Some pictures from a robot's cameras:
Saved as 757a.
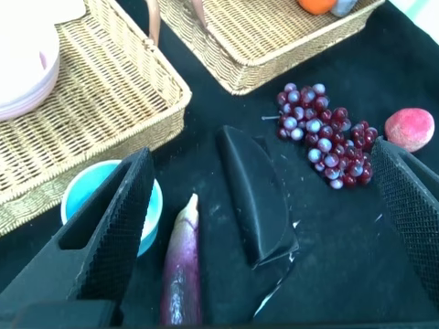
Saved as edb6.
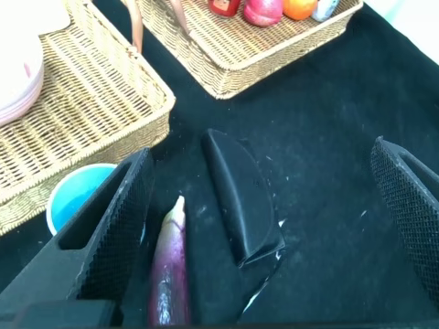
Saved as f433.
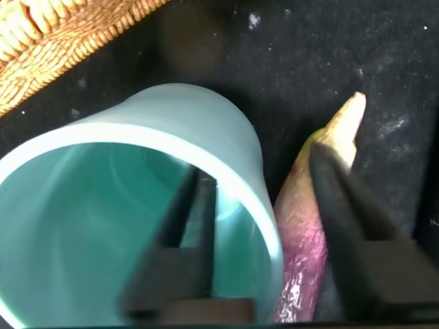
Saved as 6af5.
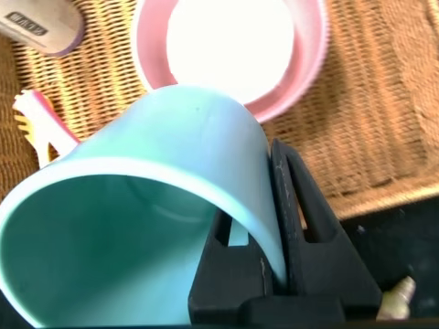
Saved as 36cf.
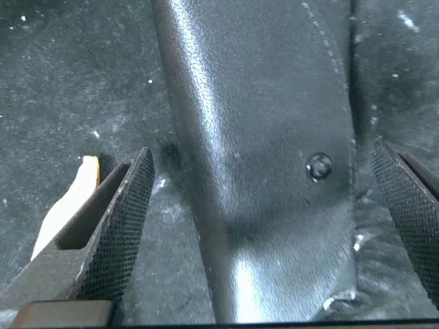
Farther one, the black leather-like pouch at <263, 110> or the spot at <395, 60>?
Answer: The spot at <395, 60>
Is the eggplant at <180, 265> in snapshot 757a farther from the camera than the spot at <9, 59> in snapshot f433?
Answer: Yes
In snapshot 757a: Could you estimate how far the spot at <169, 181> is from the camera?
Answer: 37.0 centimeters
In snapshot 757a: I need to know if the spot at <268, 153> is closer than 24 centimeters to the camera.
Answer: No
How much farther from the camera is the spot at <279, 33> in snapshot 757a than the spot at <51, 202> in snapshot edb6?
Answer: 27.8 centimeters
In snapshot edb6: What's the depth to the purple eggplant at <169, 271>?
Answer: 29.8 centimeters
